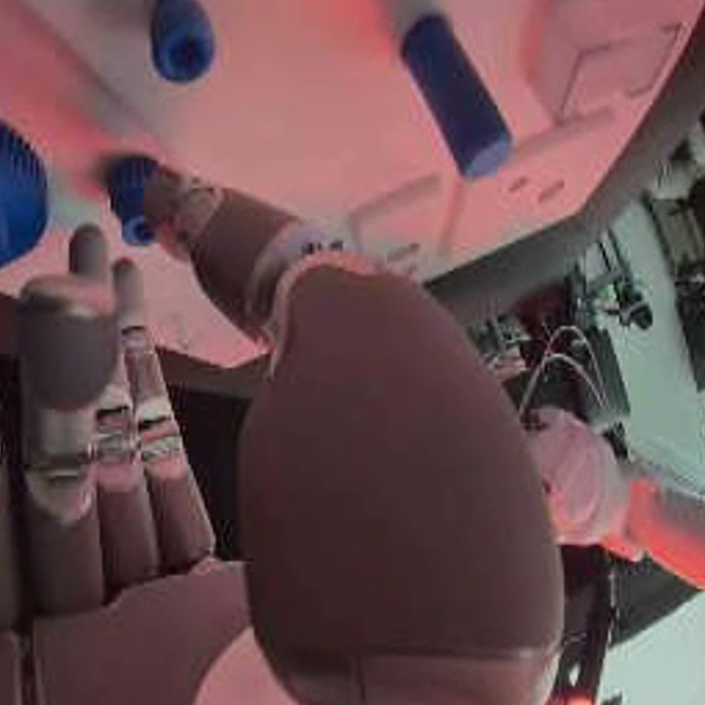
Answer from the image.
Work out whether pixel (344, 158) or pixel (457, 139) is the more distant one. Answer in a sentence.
Between pixel (344, 158) and pixel (457, 139), the greater distance from the camera belongs to pixel (344, 158).
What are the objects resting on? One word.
Table
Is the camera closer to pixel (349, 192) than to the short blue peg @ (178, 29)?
no
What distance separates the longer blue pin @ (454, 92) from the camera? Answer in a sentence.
From the viewpoint of this photo, the longer blue pin @ (454, 92) is 92 mm away.
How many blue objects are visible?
Four
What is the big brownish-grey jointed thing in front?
A robot hand
